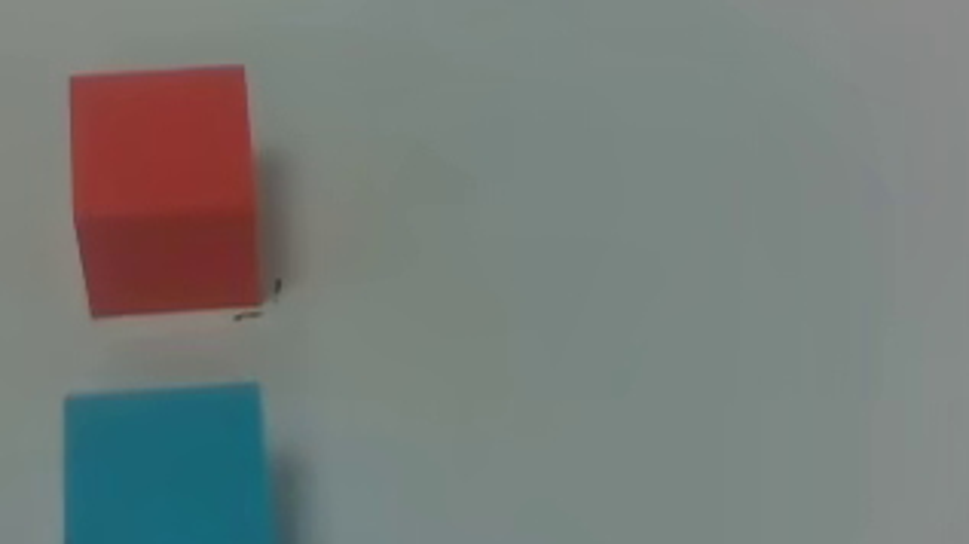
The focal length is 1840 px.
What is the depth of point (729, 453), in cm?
41.0
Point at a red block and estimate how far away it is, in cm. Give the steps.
Pixel: (166, 181)
Edge pixels: (156, 70), (172, 311)
Apparent size = √((172 - 156)² + (311 - 70)²) = 242 px
Physical size ≈ 5.5 cm
Depth = focal length × physical size / apparent size = 1840 × 5.5 / 242 = 41.8 cm
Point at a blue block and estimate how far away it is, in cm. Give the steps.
Pixel: (172, 521)
Edge pixels: (65, 529), (272, 513)
Apparent size = √((272 - 65)² + (529 - 513)²) = 208 px
Physical size ≈ 4.0 cm
Depth = focal length × physical size / apparent size = 1840 × 4.0 / 208 = 35.4 cm
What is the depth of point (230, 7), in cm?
48.8
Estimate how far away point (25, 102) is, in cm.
46.9
